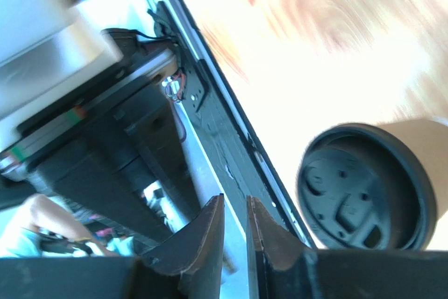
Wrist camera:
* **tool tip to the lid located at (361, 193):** 70 mm.
